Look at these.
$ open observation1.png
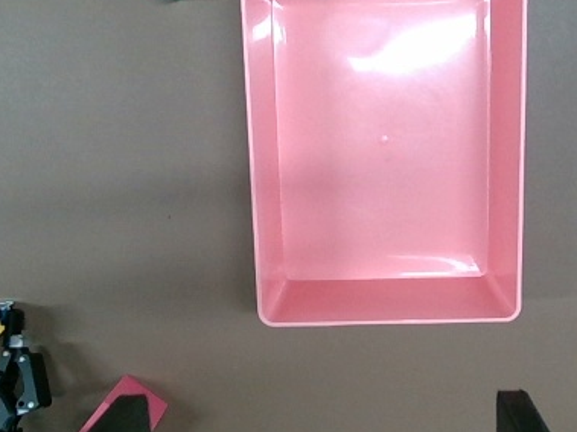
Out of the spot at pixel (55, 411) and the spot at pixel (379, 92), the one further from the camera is the spot at pixel (55, 411).
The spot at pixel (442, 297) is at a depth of 58.2 centimeters.
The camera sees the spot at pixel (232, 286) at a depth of 66.0 centimeters.
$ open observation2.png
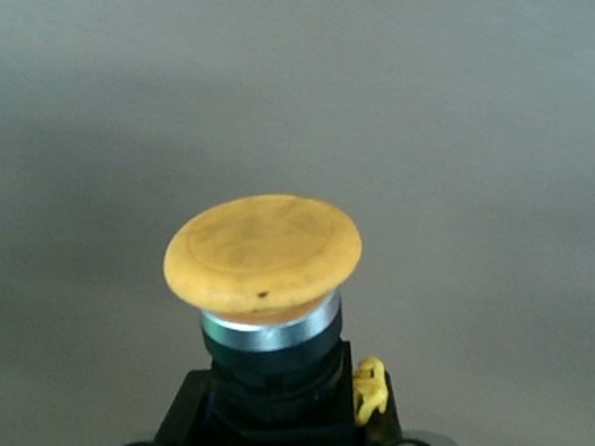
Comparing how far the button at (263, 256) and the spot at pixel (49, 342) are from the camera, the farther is the spot at pixel (49, 342).
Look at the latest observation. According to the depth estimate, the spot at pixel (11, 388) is 36.8 centimeters from the camera.
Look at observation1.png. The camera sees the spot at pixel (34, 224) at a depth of 67.4 centimeters.
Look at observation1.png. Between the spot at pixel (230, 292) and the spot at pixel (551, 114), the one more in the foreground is the spot at pixel (551, 114).
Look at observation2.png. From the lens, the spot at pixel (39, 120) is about 32.5 centimeters away.
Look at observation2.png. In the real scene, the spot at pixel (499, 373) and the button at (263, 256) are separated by 26.0 centimeters, point to point.
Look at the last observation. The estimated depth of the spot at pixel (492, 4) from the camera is 29.2 centimeters.
